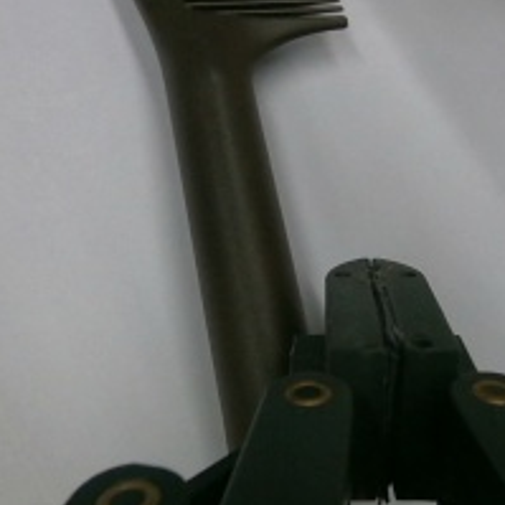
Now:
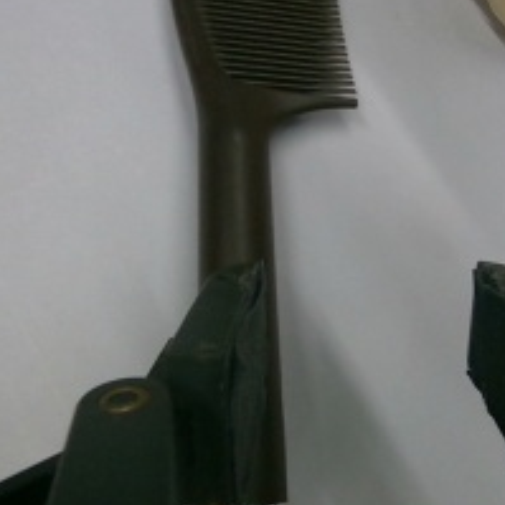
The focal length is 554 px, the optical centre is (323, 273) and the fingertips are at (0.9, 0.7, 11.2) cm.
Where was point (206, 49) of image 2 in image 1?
out of view
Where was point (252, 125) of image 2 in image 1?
[229, 62]
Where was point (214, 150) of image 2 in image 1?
[188, 97]
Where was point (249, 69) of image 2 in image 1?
out of view
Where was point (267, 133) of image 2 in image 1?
[248, 70]
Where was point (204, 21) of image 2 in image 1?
out of view
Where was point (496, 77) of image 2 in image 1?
out of view
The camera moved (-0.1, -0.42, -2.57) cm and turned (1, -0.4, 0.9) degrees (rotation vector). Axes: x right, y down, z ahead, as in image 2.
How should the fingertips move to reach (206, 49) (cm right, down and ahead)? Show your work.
In image 1: out of view, so can't triangulate
Depth by eye ≈ 15.2 cm
Right of the camera = (x − centre x) × depth ÷ focal length = (206 − 323) × 15.2 ÷ 554 = -3.2 cm
Down from the camera = (y − centre y) × depth ÷ focal length = (49 − 273) × 15.2 ÷ 554 = -6.1 cm
Offset = (right, down, depth) − fingertips = (-3.2, -6.1, 15.2) − (0.9, 0.7, 11.2) = (-4.1, -6.8, 4.0) cm
Between the fingers? no
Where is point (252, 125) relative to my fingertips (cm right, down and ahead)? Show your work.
In image 1: (229, 62)
Lens distortion: small
Without the rotation = (229, 62) rotated by (-1, 0.4, -0.9) degrees = (230, 75)
Parallax in y = 75 − 125 = -50 px
Pixels from centre = 75 − 273 = -198 px
Depth = (focal length × move down − pixels from centre × move ahead) ÷ parallax = (554 × (-0.42) − (-198) × (-2.57)) ÷ (-50) = (-232.68 − 508.86) ÷ (-50) = -741.54 ÷ (-50) = 14.8 cm
Right of the camera = (x − centre x) × depth ÷ focal length = (252 − 323) × 14.8 ÷ 554 = -1.9 cm
Down from the camera = (y − centre y) × depth ÷ focal length = (125 − 273) × 14.8 ÷ 554 = -4.0 cm
Offset = (right, down, depth) − fingertips = (-1.9, -4.0, 14.8) − (0.9, 0.7, 11.2) = (-2.8, -4.7, 3.6) cm
Between the fingers? no
